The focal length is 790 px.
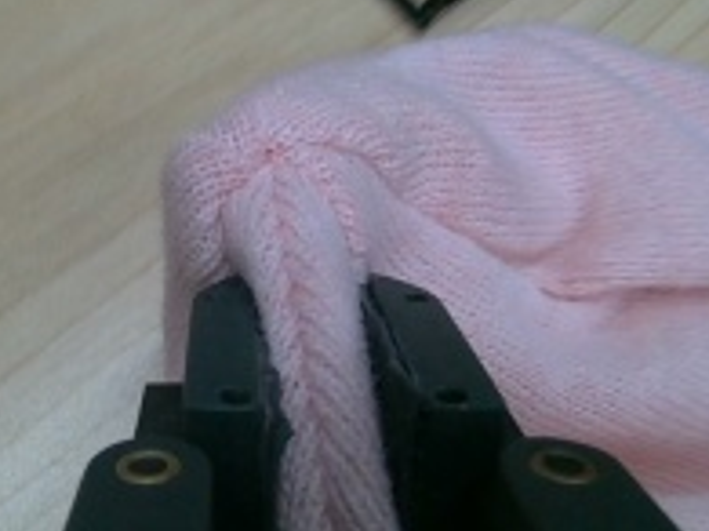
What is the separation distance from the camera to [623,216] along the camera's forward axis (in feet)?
0.563

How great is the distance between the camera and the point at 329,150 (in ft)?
0.404

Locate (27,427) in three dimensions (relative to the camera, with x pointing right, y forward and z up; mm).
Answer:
(-65, 147, -32)

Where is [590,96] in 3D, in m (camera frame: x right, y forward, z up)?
(0.048, 0.174, 0.035)

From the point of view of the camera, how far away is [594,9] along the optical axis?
209 mm

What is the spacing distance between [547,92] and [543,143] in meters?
0.011

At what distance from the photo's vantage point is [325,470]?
0.279 ft

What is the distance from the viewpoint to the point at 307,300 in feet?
0.309

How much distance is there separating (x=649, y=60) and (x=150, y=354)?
0.127 m

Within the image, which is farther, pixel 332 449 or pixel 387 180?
pixel 387 180

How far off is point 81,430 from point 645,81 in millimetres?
140

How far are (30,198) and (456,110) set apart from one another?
0.090 meters

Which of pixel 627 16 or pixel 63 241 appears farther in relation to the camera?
pixel 627 16

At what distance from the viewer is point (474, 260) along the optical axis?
152 mm

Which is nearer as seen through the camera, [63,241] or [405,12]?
[63,241]

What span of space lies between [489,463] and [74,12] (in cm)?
15.0

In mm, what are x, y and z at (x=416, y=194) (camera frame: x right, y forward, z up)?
(10, 144, 12)

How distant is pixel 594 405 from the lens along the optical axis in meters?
0.145

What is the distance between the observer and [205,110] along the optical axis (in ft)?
0.584

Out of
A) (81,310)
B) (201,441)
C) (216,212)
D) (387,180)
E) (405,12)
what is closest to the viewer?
(201,441)

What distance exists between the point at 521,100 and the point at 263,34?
62 millimetres

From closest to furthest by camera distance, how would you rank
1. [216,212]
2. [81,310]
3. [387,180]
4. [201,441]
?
[201,441], [216,212], [387,180], [81,310]

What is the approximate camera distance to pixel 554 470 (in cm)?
7.5
